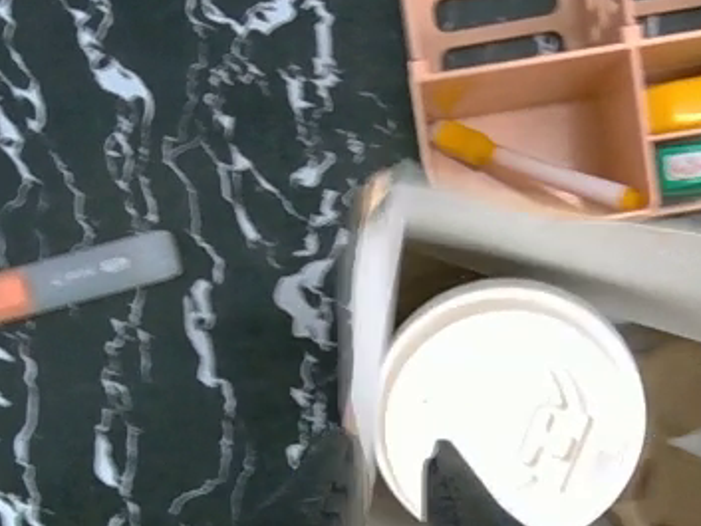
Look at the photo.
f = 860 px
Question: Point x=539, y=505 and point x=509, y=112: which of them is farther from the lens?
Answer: point x=509, y=112

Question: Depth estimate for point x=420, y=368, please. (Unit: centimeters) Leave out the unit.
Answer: 24.2

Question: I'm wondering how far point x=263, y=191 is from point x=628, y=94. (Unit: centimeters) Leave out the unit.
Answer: 18.0

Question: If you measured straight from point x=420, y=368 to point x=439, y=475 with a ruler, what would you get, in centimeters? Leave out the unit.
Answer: 12.4

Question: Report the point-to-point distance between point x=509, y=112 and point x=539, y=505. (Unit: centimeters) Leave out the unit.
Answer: 21.7

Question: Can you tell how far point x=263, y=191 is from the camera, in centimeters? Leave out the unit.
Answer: 42.7

